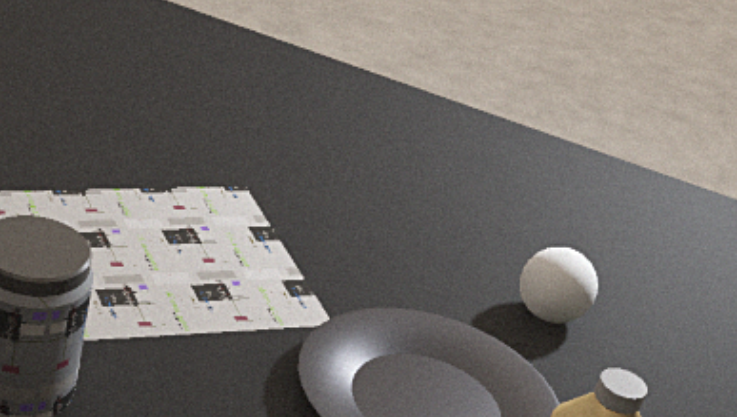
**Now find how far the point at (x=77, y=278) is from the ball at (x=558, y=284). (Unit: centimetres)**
44.6

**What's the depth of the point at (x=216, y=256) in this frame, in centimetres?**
119.0

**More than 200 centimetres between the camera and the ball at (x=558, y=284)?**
no

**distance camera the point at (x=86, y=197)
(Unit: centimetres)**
121.9

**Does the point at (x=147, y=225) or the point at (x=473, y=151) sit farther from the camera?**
point at (x=473, y=151)

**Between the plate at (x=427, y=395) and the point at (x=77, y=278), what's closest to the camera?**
point at (x=77, y=278)

